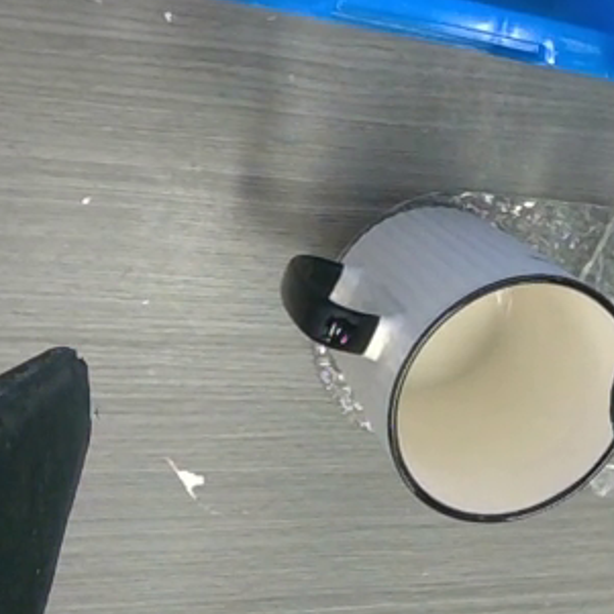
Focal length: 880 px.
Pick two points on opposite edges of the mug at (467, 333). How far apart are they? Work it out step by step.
Physical size ≈ 12.2 cm
Opposite edges: (387, 216), (576, 490)
Apparent size = √((576 − 387)² + (490 − 216)²) = 333 px
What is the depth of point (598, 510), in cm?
44.5
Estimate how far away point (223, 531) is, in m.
0.386
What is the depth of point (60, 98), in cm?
30.9
